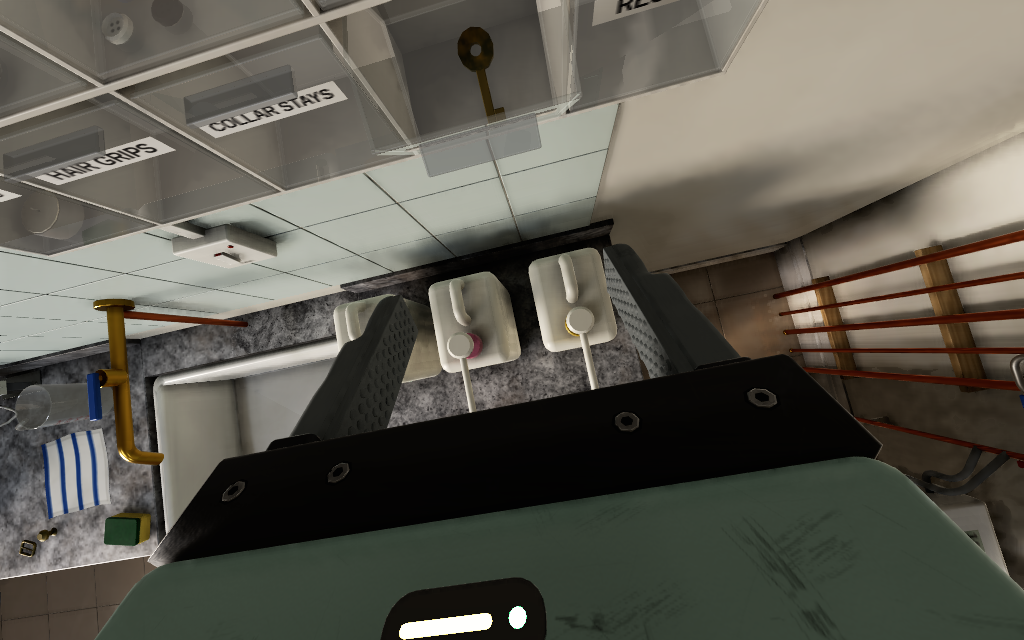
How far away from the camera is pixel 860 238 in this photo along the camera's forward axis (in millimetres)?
1178

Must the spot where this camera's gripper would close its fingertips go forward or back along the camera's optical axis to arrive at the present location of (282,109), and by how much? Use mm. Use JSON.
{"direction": "forward", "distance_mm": 51}

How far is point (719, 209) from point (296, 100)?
91.8 cm

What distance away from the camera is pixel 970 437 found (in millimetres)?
976

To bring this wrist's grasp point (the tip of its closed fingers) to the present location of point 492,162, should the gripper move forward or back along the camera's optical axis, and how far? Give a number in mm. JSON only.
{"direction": "forward", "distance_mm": 305}

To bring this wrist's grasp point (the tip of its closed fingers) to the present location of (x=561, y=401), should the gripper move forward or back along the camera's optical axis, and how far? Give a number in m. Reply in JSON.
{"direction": "back", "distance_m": 0.087}

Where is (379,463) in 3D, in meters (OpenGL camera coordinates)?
(-0.023, -0.025, -0.063)

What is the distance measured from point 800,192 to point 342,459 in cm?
111.9

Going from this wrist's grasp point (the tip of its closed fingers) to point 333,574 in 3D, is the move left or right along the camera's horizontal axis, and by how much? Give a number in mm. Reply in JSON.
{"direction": "left", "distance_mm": 21}

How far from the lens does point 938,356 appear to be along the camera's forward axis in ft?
3.326

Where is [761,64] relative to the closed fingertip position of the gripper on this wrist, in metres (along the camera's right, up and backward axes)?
(0.267, 0.259, -0.231)

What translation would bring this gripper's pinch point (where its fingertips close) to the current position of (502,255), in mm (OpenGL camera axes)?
(-19, 137, -682)

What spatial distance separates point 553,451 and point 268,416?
138.7cm

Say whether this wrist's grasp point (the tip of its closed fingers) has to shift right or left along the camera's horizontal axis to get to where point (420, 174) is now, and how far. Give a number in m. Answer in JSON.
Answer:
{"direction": "left", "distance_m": 0.111}

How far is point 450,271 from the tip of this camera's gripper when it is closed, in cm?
75.2

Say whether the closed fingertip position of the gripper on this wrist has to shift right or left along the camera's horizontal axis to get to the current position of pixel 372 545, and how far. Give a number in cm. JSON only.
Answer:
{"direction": "left", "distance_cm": 1.7}

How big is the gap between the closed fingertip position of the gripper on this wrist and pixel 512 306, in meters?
0.703

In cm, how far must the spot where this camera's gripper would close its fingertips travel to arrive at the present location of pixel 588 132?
36.6

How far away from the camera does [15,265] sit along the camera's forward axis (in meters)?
0.473

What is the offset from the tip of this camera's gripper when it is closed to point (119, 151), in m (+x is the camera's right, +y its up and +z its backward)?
(-0.225, 0.086, -0.058)
